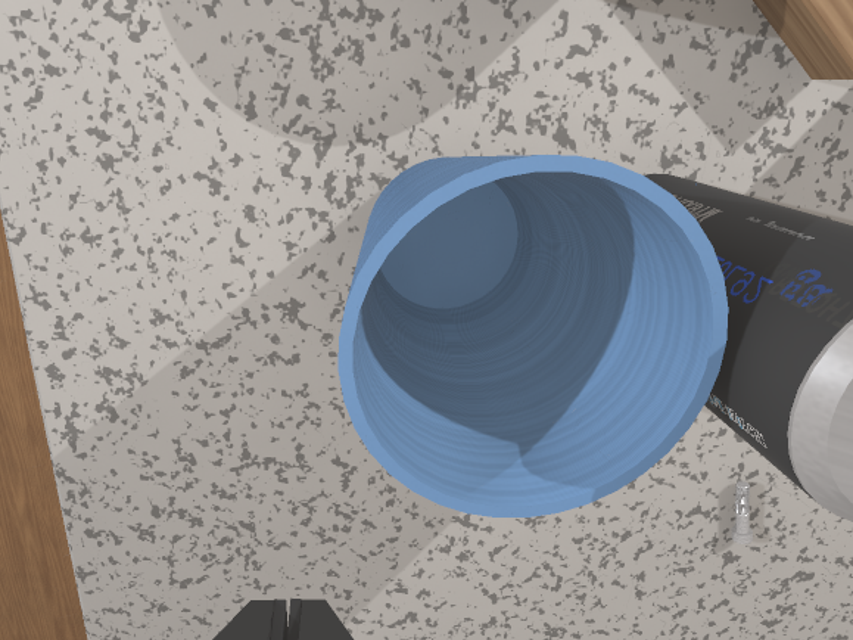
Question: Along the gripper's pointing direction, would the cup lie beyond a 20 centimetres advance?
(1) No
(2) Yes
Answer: (1)

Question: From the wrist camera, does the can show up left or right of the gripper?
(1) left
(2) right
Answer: (2)

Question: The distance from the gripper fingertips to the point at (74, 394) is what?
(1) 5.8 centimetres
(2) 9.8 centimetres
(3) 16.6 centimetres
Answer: (3)

